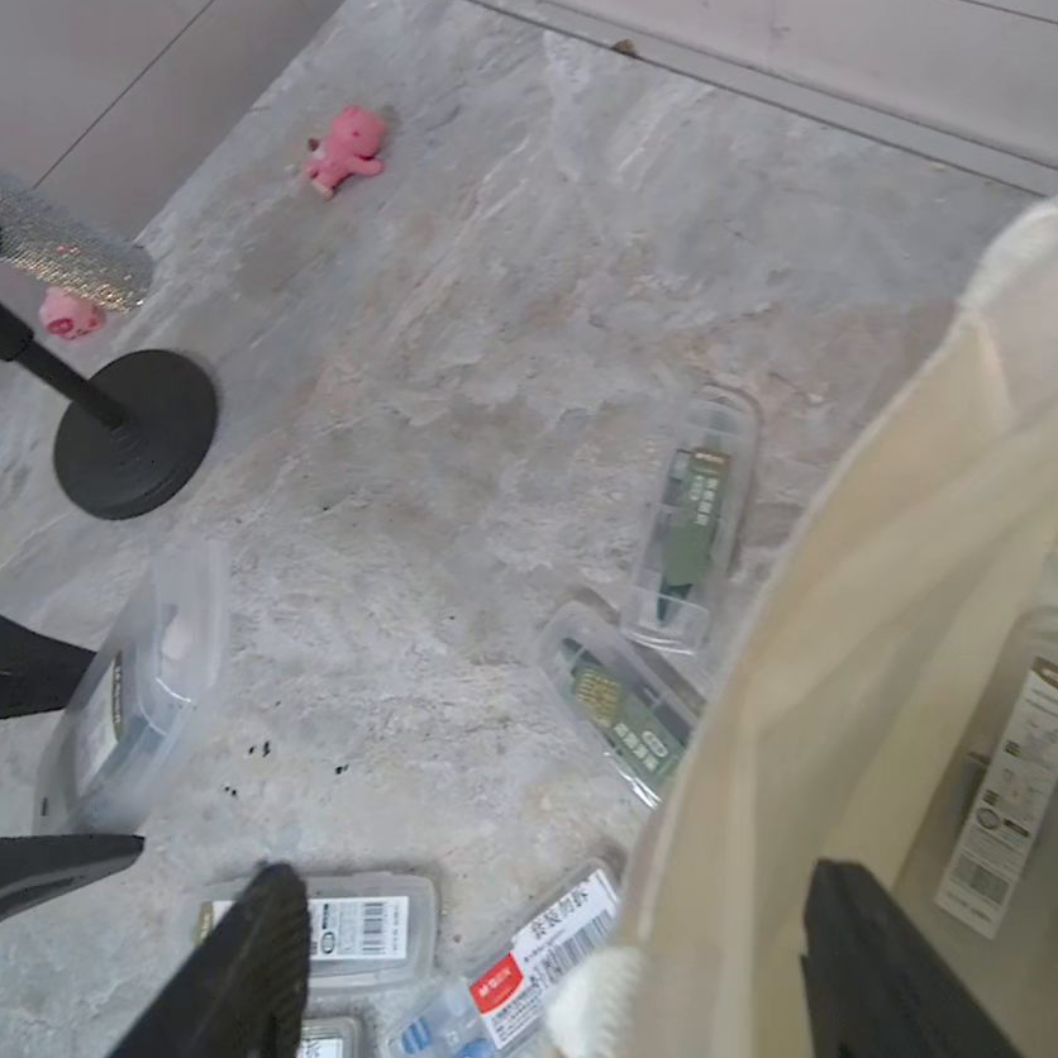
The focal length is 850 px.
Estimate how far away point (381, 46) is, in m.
0.709
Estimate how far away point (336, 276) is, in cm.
61.2
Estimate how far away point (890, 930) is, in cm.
8.0
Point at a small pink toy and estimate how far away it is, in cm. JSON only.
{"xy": [347, 156], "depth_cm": 62.8}
